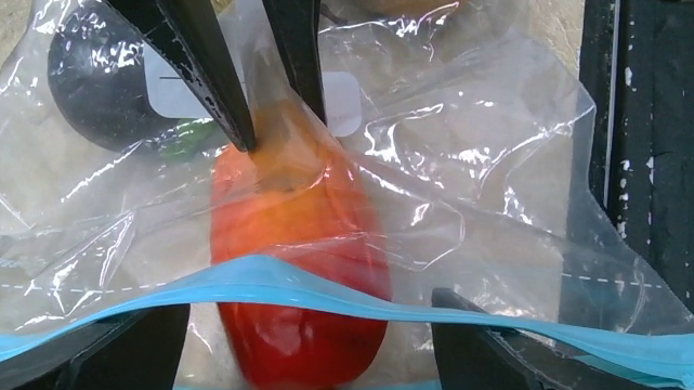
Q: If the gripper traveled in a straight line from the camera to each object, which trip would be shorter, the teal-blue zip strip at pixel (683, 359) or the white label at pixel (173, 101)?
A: the teal-blue zip strip
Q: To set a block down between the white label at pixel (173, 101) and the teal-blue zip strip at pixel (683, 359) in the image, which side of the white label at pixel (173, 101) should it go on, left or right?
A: right
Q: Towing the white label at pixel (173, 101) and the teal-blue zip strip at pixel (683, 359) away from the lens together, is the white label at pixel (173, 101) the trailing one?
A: no
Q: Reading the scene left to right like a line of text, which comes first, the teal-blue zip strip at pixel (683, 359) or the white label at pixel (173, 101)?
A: the white label
